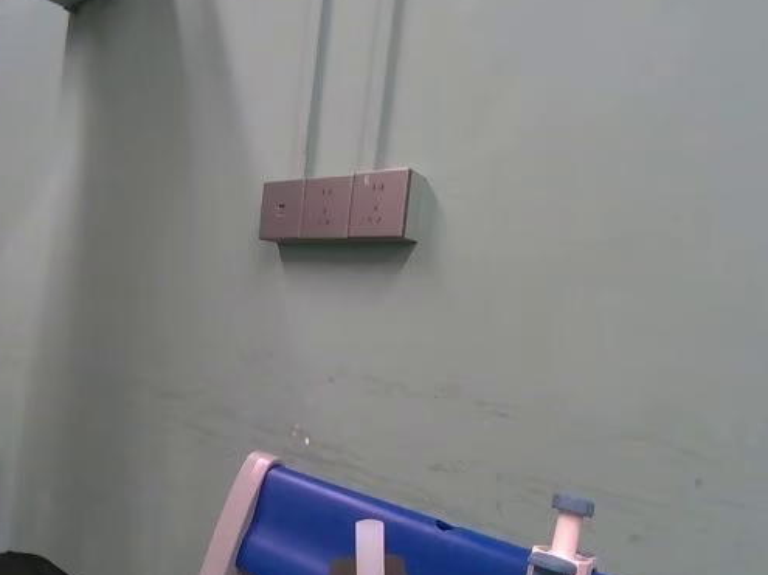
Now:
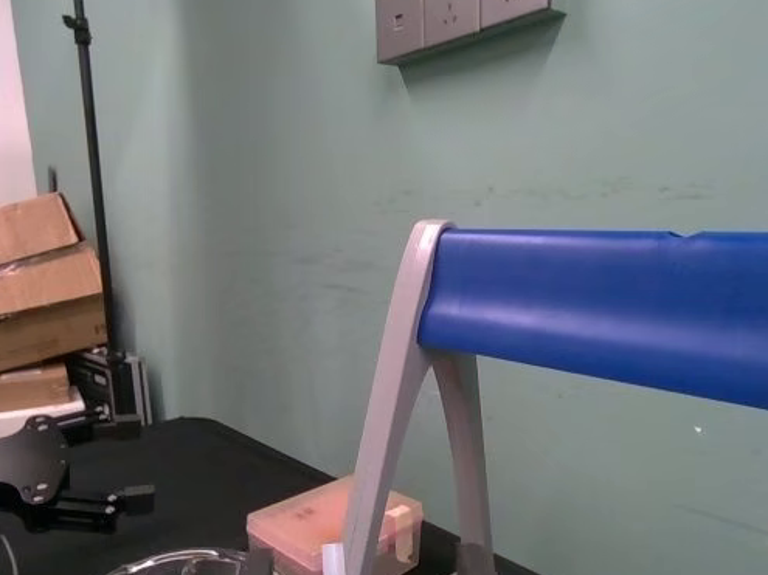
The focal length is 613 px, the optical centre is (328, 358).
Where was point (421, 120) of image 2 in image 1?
[291, 294]
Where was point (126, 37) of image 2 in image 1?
[26, 142]
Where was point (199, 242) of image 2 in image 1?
[65, 353]
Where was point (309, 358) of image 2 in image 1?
[158, 491]
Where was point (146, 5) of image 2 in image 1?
[53, 120]
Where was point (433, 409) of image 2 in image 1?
hidden
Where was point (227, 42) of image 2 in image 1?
[125, 177]
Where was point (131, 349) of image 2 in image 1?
out of view
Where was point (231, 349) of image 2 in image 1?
[80, 467]
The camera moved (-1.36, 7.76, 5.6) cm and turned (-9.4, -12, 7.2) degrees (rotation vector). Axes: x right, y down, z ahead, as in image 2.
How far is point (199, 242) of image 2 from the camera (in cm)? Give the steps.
Same point in image 1: (65, 353)
Lens distortion: small
Without the rotation = (65, 353) rotated by (9.4, 12, -7.2) degrees = (200, 279)
Shift in y = 279 − 242 = 37 px
Pixels from centre = 279 − 358 = -79 px
Depth = (focal length × move down − pixels from centre × move ahead) ÷ shift = (613 × 7.76 − (-79) × 5.6) ÷ 37 = (4756.88 − (-442.4)) ÷ 37 = 5199.28 ÷ 37 = 140.5 cm
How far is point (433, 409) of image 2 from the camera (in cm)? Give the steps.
Same point in image 1: hidden, so can't triangulate
Depth by eye ≈ 91.2 cm
